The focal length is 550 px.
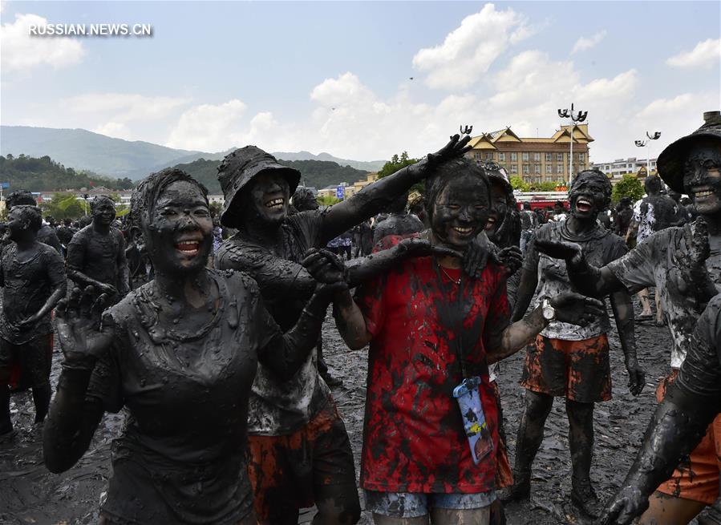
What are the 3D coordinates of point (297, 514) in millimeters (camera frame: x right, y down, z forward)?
(-334, 1327, 2873)

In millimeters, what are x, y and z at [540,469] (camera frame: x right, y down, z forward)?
(1534, 1767, 4656)

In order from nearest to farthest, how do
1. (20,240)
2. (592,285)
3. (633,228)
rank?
(592,285)
(20,240)
(633,228)

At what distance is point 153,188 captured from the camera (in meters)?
2.11

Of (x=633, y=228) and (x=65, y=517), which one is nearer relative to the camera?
(x=65, y=517)

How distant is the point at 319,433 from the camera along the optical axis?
273 centimetres

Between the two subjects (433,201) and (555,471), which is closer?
(433,201)

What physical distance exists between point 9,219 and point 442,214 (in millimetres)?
5059

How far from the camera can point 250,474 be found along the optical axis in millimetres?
2721

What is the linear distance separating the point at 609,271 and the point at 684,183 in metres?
0.60

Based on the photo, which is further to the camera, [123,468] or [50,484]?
[50,484]

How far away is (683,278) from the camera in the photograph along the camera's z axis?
2703mm

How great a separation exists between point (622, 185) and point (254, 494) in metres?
43.8

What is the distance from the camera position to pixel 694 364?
6.89ft

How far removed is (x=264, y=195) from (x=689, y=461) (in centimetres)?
249

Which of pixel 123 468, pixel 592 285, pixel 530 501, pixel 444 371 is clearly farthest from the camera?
pixel 530 501

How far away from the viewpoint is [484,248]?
263 centimetres

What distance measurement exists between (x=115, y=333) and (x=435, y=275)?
1.36 meters

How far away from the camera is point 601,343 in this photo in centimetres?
382

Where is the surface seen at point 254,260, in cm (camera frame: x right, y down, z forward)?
(-51, -1, 263)

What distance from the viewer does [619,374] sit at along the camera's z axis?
709 cm

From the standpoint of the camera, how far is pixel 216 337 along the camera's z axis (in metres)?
2.07

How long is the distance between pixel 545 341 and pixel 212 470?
106 inches
